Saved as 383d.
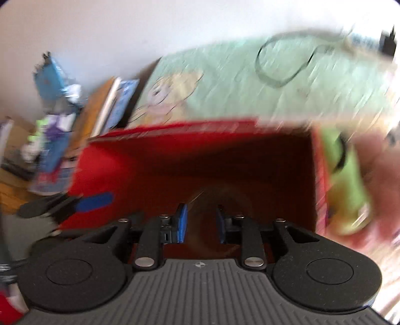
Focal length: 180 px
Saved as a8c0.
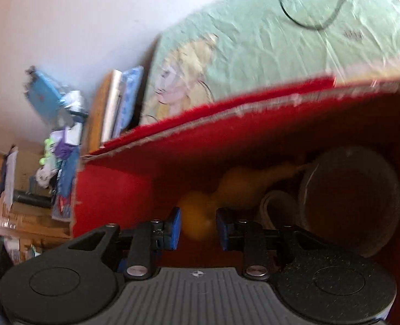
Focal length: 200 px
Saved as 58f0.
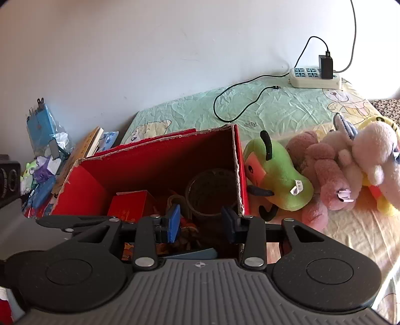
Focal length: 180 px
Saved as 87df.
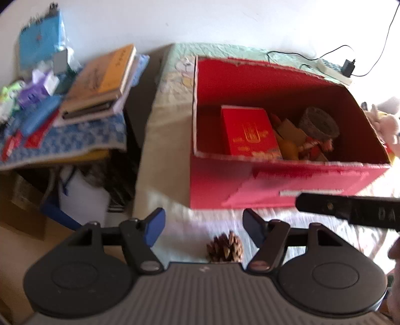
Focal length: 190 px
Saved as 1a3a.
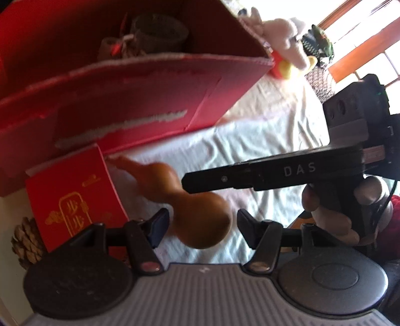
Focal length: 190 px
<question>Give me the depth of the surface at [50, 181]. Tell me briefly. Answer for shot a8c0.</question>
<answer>I'd estimate 0.748 meters.</answer>
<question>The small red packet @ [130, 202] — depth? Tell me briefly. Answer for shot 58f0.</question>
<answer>That's 0.299 meters.</answer>
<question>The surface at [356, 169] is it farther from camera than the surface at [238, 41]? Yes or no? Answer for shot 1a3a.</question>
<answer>no</answer>
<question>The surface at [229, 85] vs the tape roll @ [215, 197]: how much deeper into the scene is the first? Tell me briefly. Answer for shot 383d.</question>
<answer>It's 0.106 meters deeper.</answer>
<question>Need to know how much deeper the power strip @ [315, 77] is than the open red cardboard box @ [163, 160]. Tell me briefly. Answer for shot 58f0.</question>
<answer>I'd say 0.152 meters.</answer>
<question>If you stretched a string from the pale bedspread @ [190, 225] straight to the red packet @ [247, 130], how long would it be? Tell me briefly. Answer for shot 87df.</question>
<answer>My estimate is 0.166 meters.</answer>
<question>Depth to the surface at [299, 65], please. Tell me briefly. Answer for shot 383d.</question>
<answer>Maybe 0.343 meters.</answer>
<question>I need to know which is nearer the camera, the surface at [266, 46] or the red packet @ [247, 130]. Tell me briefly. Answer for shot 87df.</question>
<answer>The closer one is the red packet @ [247, 130].</answer>
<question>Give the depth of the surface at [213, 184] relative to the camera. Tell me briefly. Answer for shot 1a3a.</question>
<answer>Around 0.141 meters.</answer>
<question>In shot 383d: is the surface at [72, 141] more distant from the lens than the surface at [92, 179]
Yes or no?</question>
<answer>yes</answer>
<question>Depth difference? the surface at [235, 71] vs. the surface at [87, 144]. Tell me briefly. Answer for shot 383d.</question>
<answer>0.151 meters behind.</answer>
